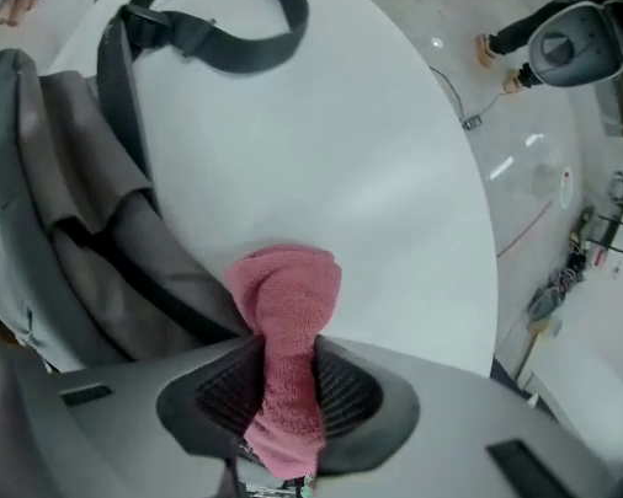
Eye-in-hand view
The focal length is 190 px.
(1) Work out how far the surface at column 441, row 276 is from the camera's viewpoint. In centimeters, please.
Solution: Its depth is about 14.7 centimeters.
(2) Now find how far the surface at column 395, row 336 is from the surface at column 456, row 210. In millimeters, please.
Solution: Somewhere around 125 millimeters.
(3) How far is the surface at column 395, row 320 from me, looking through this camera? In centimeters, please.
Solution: Close to 16.0 centimeters.
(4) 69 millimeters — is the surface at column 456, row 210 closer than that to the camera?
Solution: no
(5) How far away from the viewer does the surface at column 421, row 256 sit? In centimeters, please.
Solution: 13.9 centimeters or so.
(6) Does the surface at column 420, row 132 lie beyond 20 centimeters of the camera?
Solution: no
